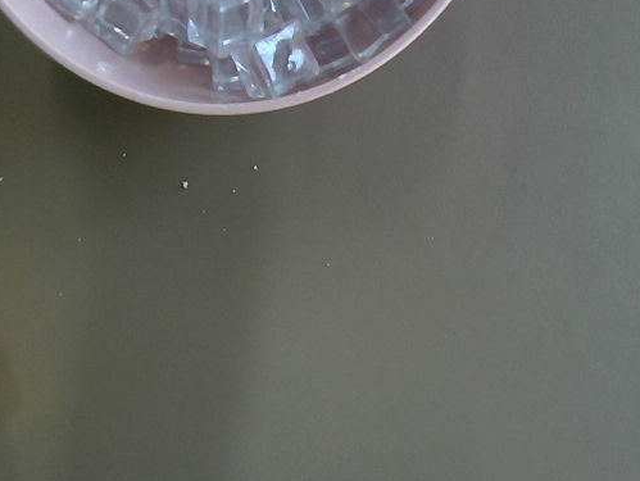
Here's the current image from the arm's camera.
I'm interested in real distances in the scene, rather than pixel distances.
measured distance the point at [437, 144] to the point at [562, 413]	15 cm
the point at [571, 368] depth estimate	31 cm
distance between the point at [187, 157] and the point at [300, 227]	7 cm
